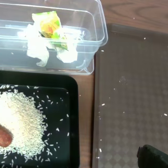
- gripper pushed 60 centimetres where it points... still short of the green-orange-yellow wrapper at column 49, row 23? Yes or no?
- no
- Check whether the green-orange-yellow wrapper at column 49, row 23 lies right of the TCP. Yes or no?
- no
